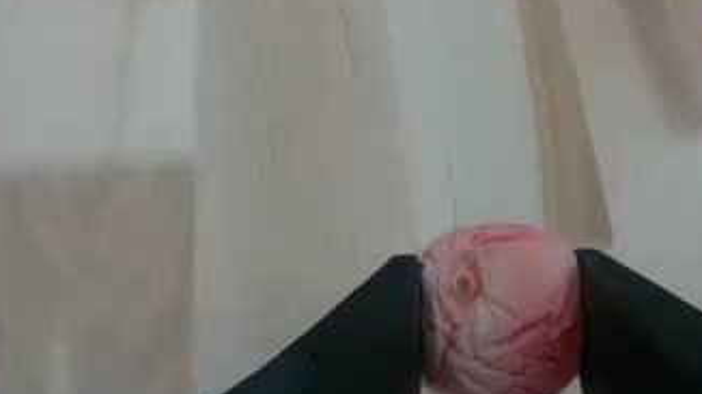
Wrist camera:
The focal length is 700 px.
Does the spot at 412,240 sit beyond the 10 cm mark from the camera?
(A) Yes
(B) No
A
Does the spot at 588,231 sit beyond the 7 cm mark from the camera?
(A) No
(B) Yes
B
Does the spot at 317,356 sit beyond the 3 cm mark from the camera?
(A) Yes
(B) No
A
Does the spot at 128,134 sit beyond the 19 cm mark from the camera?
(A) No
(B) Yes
A
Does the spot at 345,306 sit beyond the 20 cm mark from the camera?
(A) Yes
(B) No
B
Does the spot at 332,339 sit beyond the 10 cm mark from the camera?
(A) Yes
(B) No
B
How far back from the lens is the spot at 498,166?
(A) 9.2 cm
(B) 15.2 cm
B
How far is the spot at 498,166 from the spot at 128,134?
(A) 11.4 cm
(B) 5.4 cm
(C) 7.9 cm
C
